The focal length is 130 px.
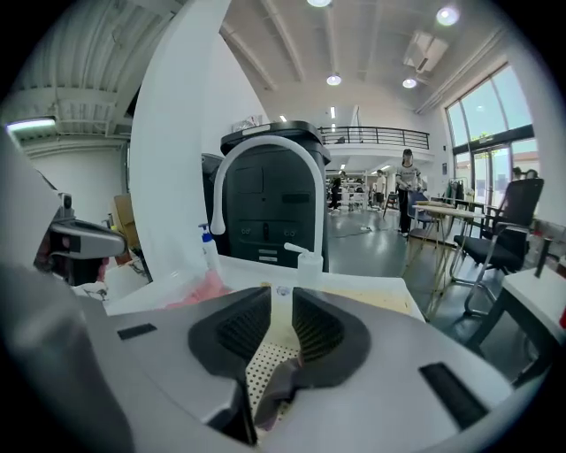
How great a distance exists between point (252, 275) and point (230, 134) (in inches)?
23.54

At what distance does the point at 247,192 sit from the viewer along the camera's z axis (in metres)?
0.618

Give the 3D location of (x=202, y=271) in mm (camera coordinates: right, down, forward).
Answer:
(-288, 166, 411)

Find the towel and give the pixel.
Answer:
(276, 387)

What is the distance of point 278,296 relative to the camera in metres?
0.315

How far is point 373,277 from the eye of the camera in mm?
315

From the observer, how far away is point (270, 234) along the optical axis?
24.86 inches

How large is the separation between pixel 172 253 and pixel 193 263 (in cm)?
9.0

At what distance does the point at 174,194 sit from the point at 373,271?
5.378 feet

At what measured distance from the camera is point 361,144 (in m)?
4.223

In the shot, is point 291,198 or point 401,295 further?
point 291,198

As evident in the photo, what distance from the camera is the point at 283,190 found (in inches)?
22.55

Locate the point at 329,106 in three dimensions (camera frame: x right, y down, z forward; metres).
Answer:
(1.710, -4.529, 4.017)

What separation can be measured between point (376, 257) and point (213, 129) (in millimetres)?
2670

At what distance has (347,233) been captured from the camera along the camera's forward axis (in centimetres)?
225.6

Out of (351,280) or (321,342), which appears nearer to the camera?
(321,342)

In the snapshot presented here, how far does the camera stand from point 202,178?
484mm

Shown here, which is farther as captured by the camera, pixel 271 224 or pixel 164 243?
pixel 271 224
